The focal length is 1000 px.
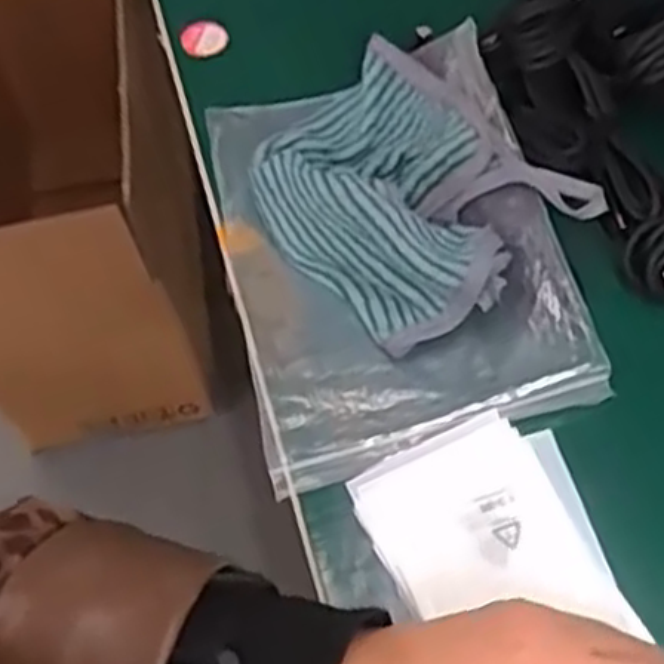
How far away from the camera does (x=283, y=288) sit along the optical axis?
466mm

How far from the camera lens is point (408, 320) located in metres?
0.433

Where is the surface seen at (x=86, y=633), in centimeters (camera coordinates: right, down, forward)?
(-7.3, 9.1, 30.4)

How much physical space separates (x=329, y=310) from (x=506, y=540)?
13.4cm

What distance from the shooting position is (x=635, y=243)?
43.5 centimetres

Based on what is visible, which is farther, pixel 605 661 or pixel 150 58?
pixel 150 58

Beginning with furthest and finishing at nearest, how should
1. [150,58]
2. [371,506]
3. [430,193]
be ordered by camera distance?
[150,58] → [430,193] → [371,506]

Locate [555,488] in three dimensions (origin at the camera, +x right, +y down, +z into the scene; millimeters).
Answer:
(91, 63, 393)

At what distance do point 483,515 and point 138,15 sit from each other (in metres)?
0.763

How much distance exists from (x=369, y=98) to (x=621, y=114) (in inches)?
4.83

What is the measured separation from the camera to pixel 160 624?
305 millimetres

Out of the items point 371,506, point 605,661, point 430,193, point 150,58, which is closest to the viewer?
point 605,661

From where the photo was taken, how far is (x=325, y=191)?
1.451 ft

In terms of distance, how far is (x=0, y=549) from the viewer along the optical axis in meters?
0.321

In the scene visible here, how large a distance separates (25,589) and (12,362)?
2.769 feet

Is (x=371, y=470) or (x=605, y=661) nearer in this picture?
(x=605, y=661)

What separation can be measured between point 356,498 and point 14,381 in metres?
0.831

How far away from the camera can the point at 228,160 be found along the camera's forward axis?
496 mm

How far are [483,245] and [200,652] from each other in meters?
0.210

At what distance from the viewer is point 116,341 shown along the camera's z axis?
1.124 m

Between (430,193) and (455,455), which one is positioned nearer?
(455,455)

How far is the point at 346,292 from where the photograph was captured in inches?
17.86

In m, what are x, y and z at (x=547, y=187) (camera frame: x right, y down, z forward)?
(0.098, -0.065, 0.446)
